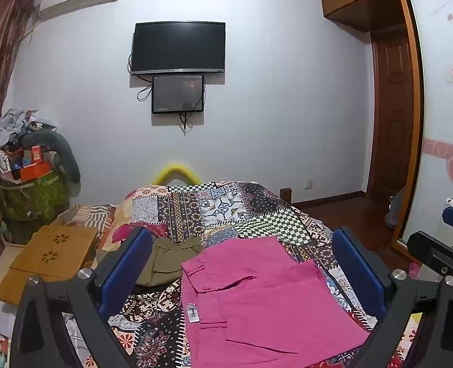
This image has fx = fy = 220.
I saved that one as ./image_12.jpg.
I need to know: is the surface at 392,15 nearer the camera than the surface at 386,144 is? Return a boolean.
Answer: True
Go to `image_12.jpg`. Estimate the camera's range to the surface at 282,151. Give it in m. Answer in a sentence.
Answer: The depth is 1.89 metres.
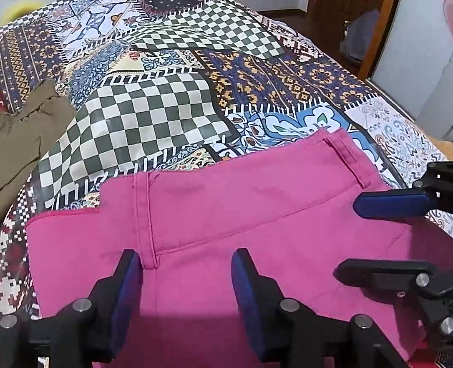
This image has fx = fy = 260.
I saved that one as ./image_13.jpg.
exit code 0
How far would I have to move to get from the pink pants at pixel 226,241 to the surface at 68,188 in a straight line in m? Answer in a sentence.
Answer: My estimate is 0.15 metres.
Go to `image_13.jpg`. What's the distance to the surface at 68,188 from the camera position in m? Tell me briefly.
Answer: 0.19 metres.
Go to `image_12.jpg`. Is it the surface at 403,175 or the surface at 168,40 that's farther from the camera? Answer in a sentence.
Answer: I think the surface at 403,175.
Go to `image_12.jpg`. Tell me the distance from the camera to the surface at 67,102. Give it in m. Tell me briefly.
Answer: Looks like 1.32 metres.
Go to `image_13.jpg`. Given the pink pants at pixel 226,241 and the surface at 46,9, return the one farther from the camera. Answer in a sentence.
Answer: I'd go with the surface at 46,9.
